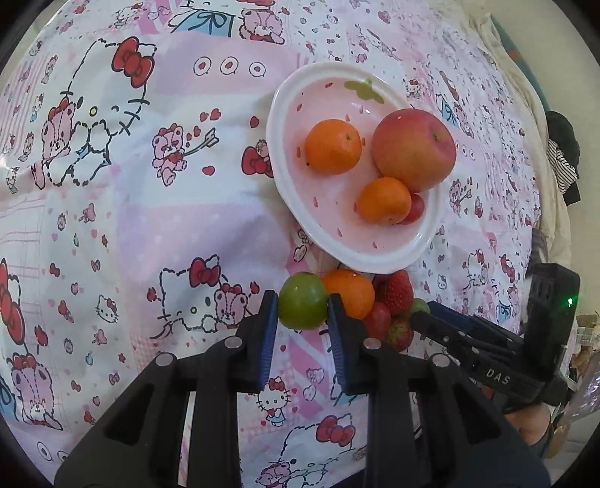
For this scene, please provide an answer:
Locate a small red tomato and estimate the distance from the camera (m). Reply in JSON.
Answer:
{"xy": [416, 208], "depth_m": 0.198}

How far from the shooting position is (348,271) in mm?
164

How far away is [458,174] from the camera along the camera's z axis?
0.248 meters

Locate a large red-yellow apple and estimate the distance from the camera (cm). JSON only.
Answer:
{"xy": [413, 149], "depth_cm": 15.7}

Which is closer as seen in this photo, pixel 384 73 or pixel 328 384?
pixel 328 384

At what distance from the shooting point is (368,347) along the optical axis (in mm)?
79

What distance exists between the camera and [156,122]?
126mm

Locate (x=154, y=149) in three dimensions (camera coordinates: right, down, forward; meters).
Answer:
(-0.101, -0.063, 0.126)

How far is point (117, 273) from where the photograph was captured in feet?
0.346

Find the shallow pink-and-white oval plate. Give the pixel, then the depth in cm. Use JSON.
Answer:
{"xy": [289, 180], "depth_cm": 14.8}

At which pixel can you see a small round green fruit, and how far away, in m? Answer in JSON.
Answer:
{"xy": [303, 300], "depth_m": 0.125}

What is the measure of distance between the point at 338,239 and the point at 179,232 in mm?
110

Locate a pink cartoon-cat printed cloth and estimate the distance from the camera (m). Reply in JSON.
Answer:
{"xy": [131, 188], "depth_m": 0.112}

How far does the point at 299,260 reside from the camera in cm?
16.7

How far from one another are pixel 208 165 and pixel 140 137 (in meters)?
0.058

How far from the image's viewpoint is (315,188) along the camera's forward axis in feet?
0.586

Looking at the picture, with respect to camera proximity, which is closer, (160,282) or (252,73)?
(160,282)

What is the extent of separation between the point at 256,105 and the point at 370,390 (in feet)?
0.603

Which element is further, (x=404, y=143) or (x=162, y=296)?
(x=404, y=143)

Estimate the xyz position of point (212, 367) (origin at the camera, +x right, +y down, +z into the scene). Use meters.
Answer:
(-0.030, 0.042, 0.065)

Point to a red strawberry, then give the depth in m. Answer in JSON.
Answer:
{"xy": [398, 291], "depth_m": 0.172}

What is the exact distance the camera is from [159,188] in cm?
12.3

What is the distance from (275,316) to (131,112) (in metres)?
0.169
